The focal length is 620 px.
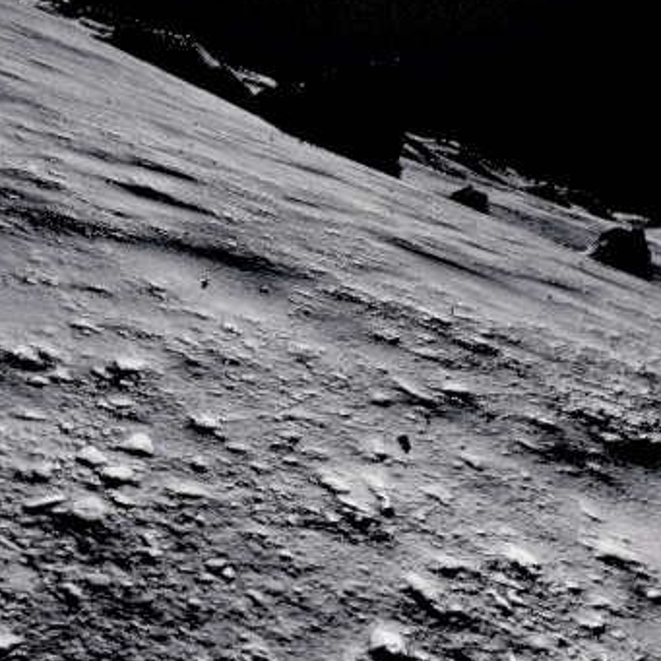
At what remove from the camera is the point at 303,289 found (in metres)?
3.23

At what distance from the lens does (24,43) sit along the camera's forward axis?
14047 mm

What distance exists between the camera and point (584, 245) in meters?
67.0

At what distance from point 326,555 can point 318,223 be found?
4018mm

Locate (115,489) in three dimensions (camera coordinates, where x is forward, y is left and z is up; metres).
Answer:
(1.35, 0.46, -0.34)

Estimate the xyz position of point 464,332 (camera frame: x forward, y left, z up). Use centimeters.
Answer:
(344, -76, -1)

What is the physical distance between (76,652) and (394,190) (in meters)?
9.86

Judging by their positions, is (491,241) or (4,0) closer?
(491,241)

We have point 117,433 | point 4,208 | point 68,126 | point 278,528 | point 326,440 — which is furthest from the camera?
point 68,126

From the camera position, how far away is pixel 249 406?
189 centimetres

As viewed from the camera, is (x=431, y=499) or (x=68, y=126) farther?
(x=68, y=126)

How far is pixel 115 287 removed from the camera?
8.00 ft

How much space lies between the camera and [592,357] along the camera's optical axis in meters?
3.84

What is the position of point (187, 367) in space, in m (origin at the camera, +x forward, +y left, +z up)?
(2.00, 0.45, -0.12)

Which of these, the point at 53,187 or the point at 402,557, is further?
the point at 53,187

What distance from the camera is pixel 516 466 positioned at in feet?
6.78

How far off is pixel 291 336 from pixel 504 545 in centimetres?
124

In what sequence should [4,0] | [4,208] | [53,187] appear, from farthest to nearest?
1. [4,0]
2. [53,187]
3. [4,208]

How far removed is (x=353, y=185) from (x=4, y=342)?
7620mm

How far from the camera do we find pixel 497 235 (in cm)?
903

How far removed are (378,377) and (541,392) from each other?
0.93 meters

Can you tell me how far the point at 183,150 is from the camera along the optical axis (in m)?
6.58

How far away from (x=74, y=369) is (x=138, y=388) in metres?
0.18
